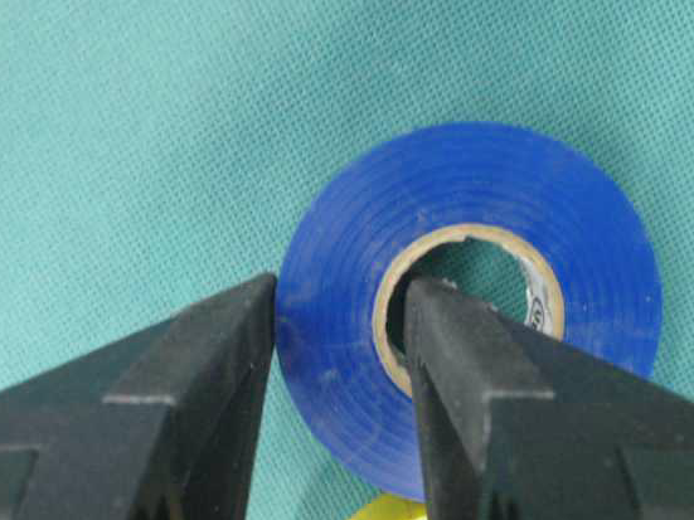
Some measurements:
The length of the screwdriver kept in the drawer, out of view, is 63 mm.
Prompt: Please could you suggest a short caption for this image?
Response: Gripper reaching for a roll of tape

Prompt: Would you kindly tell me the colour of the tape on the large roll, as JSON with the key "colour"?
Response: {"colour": "blue"}

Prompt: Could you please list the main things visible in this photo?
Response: Tape roll, gripper fingers, teal fabric-like surface, partly visible yellow object

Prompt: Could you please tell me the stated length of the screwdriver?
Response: The screwdriver's stated length is 63 mm.

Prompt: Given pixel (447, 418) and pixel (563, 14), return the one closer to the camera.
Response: pixel (447, 418)

